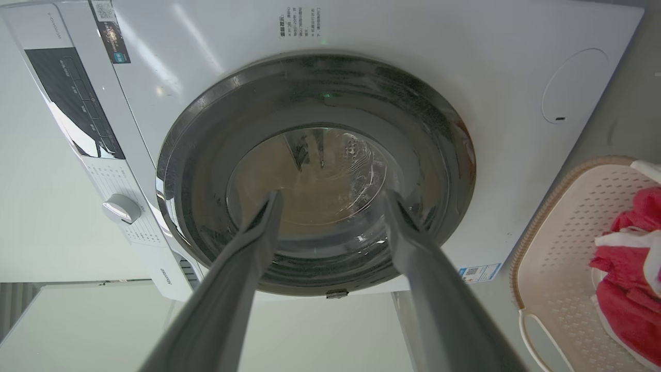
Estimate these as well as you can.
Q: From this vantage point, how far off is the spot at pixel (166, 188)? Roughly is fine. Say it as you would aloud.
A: three hundred sixty-three millimetres
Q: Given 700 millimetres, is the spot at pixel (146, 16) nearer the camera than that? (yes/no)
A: yes
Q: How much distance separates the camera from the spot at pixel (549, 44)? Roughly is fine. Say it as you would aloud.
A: three hundred forty millimetres
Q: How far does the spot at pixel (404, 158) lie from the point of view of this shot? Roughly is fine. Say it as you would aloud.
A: three hundred ninety-five millimetres
